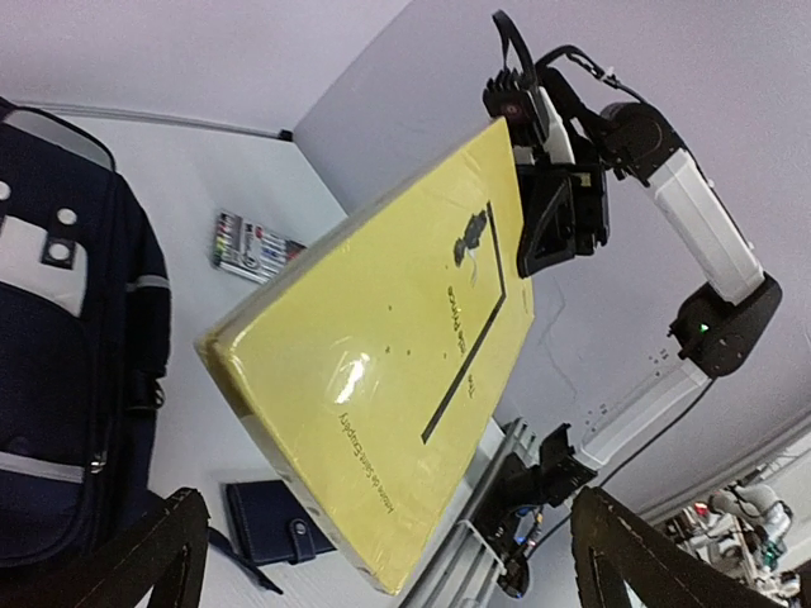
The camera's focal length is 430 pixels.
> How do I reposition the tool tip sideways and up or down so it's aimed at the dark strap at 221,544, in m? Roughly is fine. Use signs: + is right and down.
(-0.14, 0.21)
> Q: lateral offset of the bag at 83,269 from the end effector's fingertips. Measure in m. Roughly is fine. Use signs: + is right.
-0.22
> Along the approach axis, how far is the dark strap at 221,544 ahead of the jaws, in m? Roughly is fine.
0.11
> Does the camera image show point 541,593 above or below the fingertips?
below
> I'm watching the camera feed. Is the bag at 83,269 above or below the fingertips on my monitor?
above
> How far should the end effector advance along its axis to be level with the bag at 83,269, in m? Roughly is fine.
0.17
